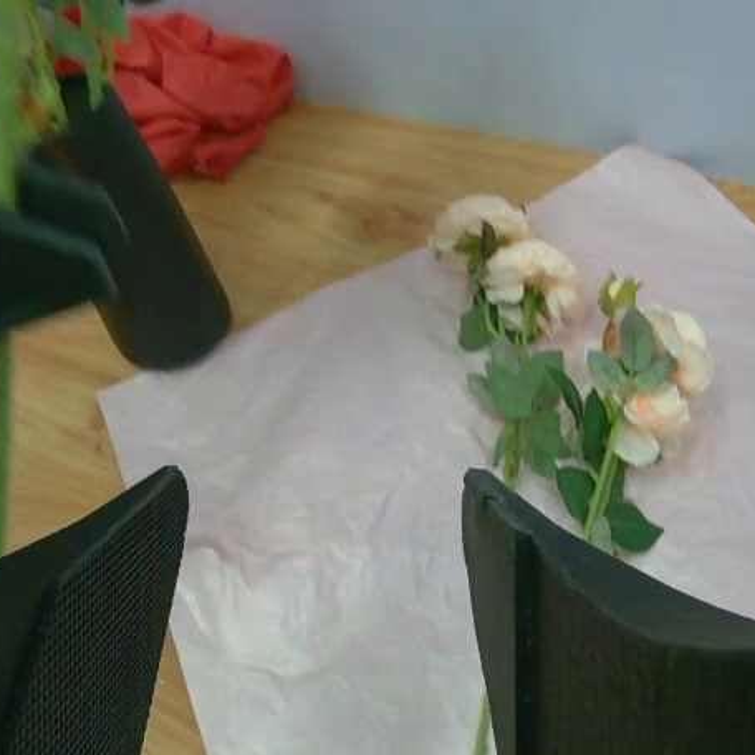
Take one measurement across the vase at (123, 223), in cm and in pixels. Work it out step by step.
Actual size ≈ 21.5 cm
Edge pixels: (61, 92), (190, 363)
Apparent size = √((190 - 61)² + (363 - 92)²) = 300 px
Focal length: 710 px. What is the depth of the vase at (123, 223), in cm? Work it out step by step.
Distance from the camera = focal length × actual size / apparent size = 710 × 21.5 / 300 = 50.9 cm
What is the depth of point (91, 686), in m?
0.092
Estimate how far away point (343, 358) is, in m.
0.552
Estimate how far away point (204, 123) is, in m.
0.687
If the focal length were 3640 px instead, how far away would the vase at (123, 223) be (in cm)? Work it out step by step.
Distance from the camera = focal length × actual size / apparent size = 3640 × 21.5 / 300 = 260.9 cm
